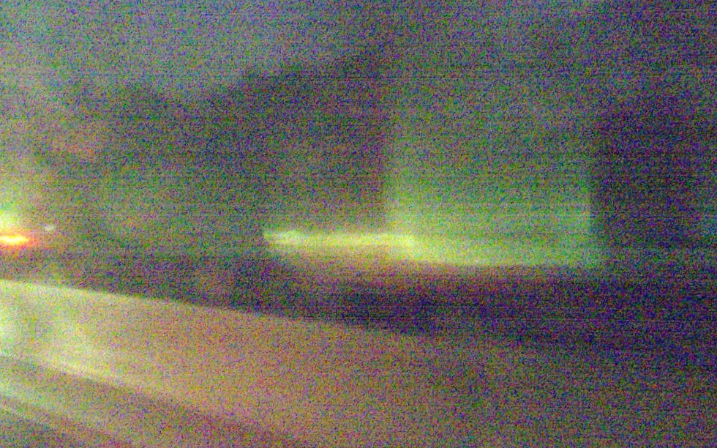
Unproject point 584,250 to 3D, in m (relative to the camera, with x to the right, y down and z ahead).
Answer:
(8.24, 0.94, 26.58)

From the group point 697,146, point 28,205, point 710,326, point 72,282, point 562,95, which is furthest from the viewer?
point 28,205

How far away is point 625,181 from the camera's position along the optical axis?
28232 mm

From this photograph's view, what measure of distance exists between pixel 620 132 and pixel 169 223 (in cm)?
3010

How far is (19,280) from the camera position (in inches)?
420

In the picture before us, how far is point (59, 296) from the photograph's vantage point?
9788mm

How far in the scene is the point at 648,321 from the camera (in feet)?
15.3

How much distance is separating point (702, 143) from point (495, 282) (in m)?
25.6

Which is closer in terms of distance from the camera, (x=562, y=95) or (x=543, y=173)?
(x=543, y=173)

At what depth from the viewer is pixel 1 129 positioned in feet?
5.65

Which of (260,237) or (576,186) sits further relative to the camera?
(260,237)

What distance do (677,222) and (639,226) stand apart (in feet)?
4.31

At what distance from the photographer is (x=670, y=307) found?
15.2ft

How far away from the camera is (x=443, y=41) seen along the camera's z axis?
4.51 metres

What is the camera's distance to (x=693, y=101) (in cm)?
2920

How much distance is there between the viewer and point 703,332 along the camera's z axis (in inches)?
171

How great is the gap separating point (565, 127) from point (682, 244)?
611 centimetres

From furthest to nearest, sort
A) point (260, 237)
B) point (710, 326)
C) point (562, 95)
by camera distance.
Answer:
point (260, 237) > point (562, 95) > point (710, 326)

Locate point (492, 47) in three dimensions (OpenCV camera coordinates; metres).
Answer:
(0.78, -1.00, 4.22)

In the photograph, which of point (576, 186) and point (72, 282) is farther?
point (576, 186)

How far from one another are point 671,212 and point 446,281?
2561 centimetres

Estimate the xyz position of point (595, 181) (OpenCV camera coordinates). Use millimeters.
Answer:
(9355, -1629, 28655)

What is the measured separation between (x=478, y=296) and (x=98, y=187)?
53.5 meters
